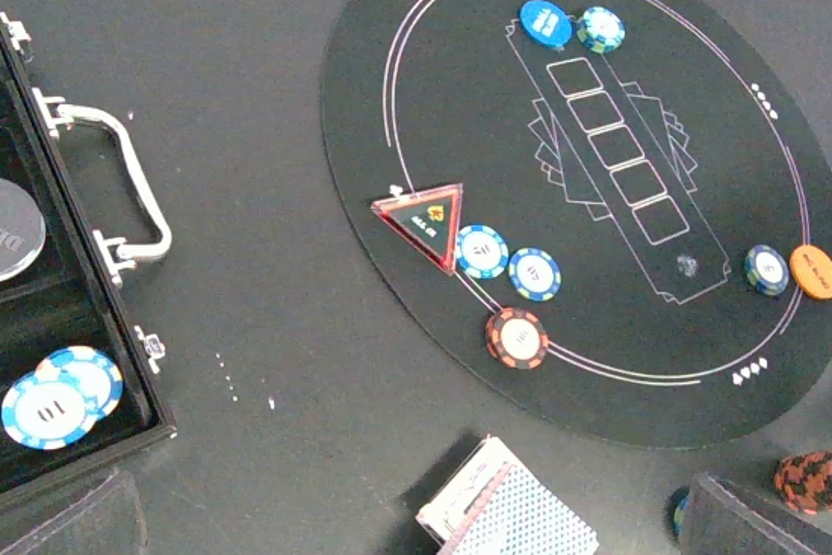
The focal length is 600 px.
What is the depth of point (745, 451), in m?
0.43
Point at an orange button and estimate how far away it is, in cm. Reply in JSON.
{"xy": [816, 269], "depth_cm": 50.2}
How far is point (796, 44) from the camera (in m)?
0.62
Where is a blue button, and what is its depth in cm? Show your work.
Position in the image: (545, 23)
Opposite edges: (520, 8), (571, 38)
Apparent size = sqrt((571 - 520)^2 + (38 - 8)^2) = 59 px
Actual size: about 5.1 cm
Distance = focal length * actual size / apparent size = 600 * 5.1 / 59 = 51.9 cm
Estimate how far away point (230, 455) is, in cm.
32.6
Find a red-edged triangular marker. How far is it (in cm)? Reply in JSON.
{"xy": [425, 220], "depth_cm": 40.5}
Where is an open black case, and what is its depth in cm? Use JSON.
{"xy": [14, 319], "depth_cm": 30.2}
